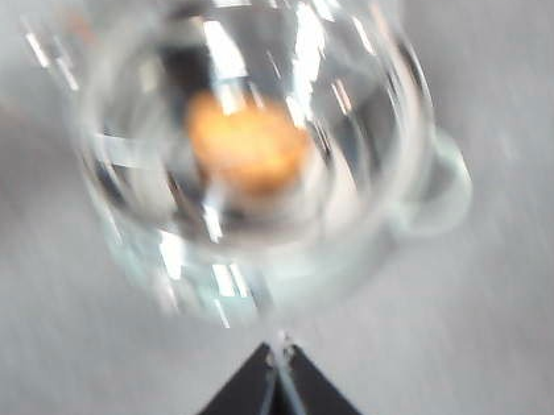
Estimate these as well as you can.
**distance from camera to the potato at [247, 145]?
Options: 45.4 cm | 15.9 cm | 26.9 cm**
45.4 cm

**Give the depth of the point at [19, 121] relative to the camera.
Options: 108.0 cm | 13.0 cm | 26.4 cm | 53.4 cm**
53.4 cm

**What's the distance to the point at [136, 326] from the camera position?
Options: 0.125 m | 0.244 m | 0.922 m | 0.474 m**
0.474 m

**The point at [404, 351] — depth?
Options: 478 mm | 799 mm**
478 mm

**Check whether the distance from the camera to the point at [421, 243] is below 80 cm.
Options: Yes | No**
Yes

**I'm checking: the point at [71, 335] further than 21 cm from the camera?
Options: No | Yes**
Yes

